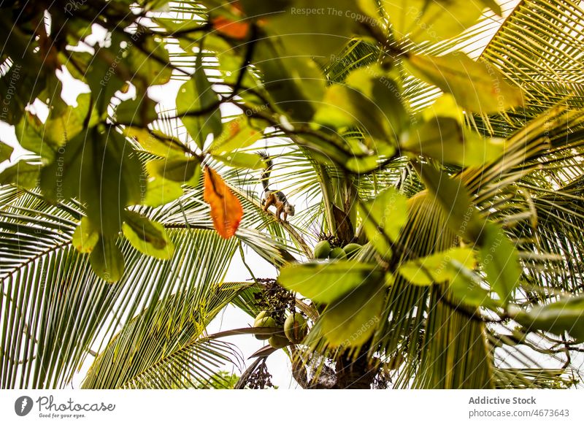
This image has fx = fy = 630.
**What depth does the camera see the small brown animal at (274, 194) at?**
The small brown animal at (274, 194) appears at a camera distance of 3.48 metres.

**At what distance from the camera does the spot at pixel (114, 129) appear?**
Along the camera's viewing axis, the spot at pixel (114, 129) is 2.23 metres out.

**Guess how far the fruit cluster at (289, 329) is from the lens.**
From where the picture was taken, the fruit cluster at (289, 329) is about 3.32 metres away.

**The spot at pixel (337, 18) is how far from the camera?**
The camera depth at the spot at pixel (337, 18) is 1.83 metres.

**Estimate how far from the lens the spot at pixel (451, 346) is.**
The depth of the spot at pixel (451, 346) is 2.43 metres.

